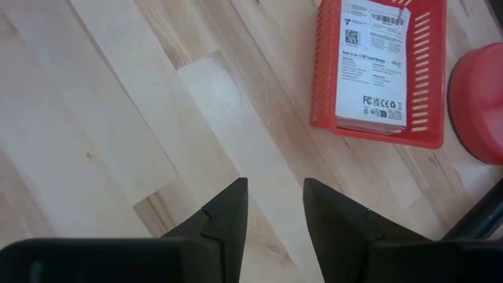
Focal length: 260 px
- What's the left-right separation from the fingertips to the red bin at <380, 67>?
- Right: 0.107 meters
- vertical offset, wrist-cam image, gripper line to the red bin at <380, 67>
- Up: 0.039 meters
- Along the approach direction, how far is the red bin at <380, 67> past the fingertips?
- 0.147 meters
